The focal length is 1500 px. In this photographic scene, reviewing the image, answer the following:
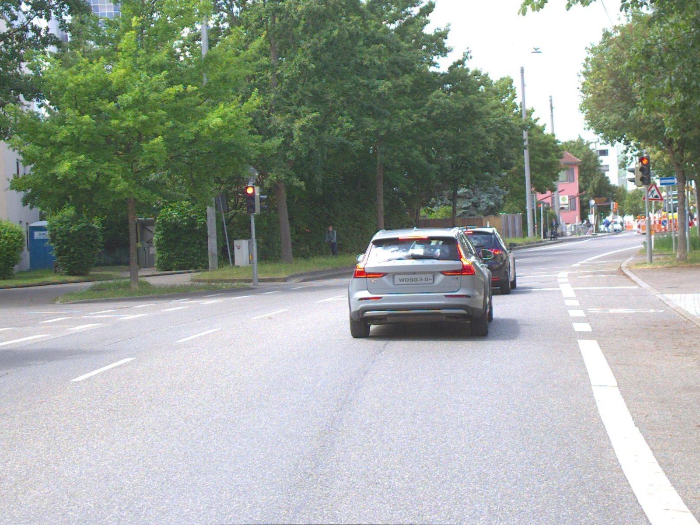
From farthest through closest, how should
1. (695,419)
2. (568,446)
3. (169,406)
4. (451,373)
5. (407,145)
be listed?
(407,145) → (451,373) → (169,406) → (695,419) → (568,446)

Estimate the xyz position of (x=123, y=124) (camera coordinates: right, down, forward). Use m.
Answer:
(-6.36, -3.84, 41.94)

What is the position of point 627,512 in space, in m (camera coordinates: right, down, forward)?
(1.51, 1.35, 8.17)

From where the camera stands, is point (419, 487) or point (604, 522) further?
point (419, 487)

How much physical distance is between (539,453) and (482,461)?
1.69ft

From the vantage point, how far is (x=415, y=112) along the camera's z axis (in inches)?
2566

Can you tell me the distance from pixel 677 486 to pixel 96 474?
355 cm

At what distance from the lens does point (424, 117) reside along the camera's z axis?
214ft

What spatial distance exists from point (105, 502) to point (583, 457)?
3.33 m

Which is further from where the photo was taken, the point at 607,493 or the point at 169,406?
the point at 169,406

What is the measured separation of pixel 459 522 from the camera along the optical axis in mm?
7810

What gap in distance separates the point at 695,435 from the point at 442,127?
58197mm

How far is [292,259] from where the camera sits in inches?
2380

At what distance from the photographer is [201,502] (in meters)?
8.24

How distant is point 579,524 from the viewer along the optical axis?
7.74 metres

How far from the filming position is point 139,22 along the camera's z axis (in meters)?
44.5

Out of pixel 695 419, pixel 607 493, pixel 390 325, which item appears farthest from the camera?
pixel 390 325

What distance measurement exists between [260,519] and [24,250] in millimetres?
51317

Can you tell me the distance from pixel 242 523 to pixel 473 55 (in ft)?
204

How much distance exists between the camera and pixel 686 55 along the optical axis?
68.8ft

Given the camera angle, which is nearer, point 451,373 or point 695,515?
point 695,515

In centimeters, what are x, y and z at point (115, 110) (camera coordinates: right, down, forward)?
(-688, -443, 4388)

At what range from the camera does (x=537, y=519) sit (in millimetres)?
7849
